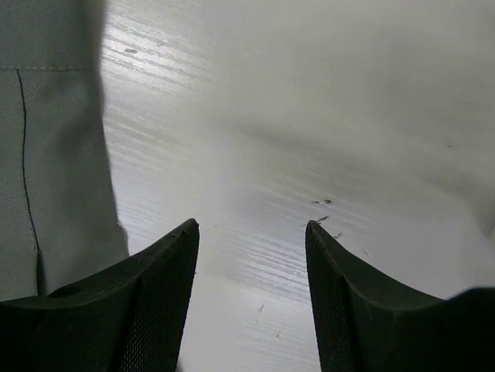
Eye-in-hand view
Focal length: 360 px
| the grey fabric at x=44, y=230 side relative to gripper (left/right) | Left |
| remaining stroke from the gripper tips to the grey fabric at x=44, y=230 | 2.1 centimeters |
